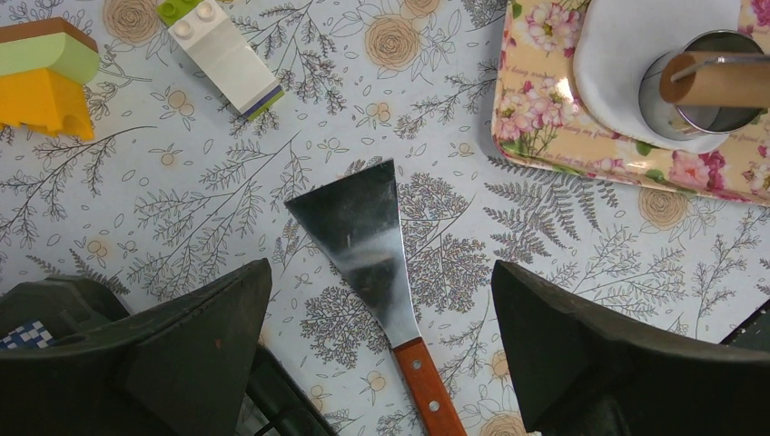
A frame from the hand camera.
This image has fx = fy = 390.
If this photo were flipped top-to-bottom, would the wooden rolling pin be to the left or right of the wooden handle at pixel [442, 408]?
Right.

With the camera turned upside down around its lens axis, which side of the wooden rolling pin would the wooden handle be on, left or right?
Right.

